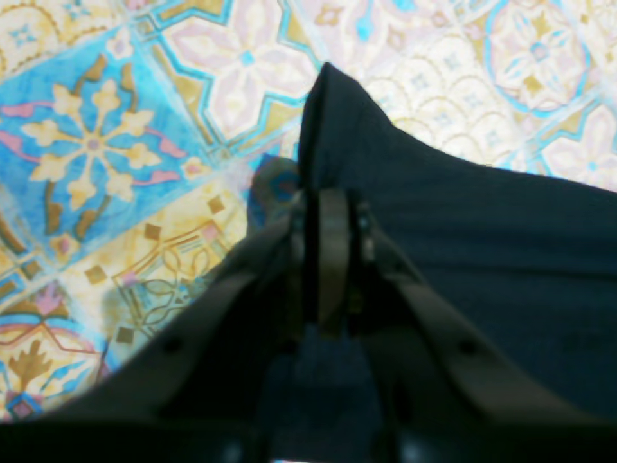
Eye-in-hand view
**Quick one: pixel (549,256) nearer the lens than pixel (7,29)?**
no

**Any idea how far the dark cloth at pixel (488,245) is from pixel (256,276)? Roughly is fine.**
16 cm

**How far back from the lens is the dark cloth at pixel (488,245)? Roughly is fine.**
20 cm

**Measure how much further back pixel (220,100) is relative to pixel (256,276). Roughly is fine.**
11 cm

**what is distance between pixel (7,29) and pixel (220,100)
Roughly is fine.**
10 cm

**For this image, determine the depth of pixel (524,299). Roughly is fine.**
20 cm

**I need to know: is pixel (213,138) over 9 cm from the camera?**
yes

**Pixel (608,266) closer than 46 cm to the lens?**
yes

